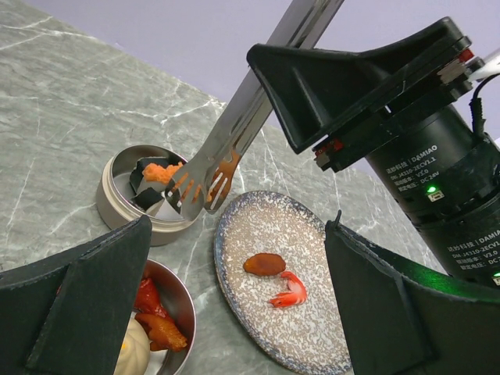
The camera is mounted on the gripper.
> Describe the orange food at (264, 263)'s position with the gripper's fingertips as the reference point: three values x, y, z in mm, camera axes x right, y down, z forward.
(26, 79, 251)
